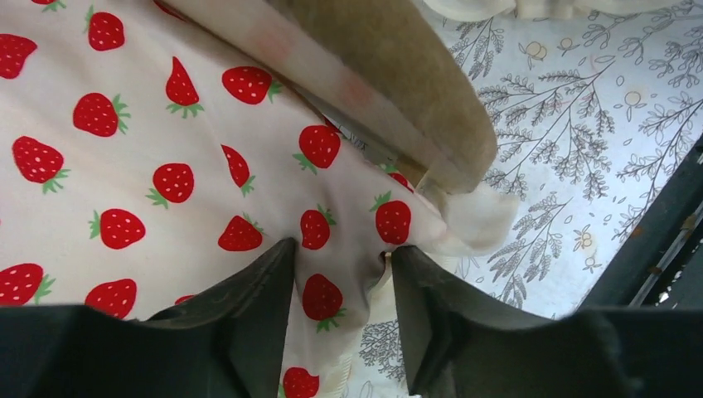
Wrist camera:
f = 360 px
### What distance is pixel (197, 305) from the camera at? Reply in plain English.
I'd estimate 7.8 cm.

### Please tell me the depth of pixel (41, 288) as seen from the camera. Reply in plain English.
It's about 13.4 cm away.

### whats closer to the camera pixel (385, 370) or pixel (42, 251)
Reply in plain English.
Pixel (42, 251), it seems.

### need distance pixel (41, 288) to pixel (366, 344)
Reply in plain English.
It's about 19.6 cm.

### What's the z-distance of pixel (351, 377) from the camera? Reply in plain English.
It's about 26.5 cm away.

